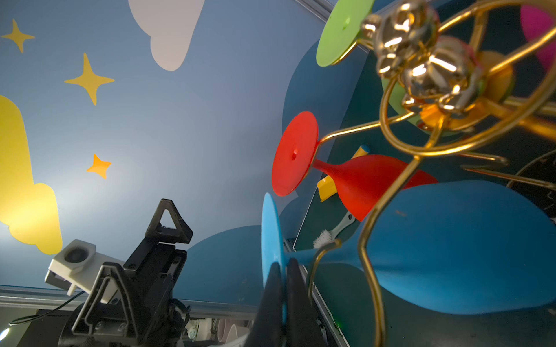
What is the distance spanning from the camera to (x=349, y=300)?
42.9 centimetres

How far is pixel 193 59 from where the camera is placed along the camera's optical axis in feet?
1.81

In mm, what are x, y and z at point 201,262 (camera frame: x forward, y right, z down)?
(681, -274, 339)

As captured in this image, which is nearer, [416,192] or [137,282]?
[416,192]

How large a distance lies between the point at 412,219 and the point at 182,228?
0.30 meters

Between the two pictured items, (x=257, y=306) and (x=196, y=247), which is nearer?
(x=196, y=247)

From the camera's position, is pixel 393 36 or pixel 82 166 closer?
pixel 393 36

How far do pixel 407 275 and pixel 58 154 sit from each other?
2.476ft

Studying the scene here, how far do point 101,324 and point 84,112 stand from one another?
519 mm

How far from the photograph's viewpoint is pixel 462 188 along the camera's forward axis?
122mm

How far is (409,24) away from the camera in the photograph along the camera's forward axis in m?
0.07

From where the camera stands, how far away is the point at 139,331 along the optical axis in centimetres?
19.7

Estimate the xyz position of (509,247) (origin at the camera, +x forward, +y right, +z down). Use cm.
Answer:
(10.0, 11.8, 4.3)

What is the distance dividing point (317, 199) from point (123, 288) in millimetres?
532

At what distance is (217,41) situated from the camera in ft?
1.84

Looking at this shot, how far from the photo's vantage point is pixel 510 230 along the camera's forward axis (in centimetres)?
10.3

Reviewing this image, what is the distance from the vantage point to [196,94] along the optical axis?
57.2cm

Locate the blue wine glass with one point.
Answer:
[451,246]
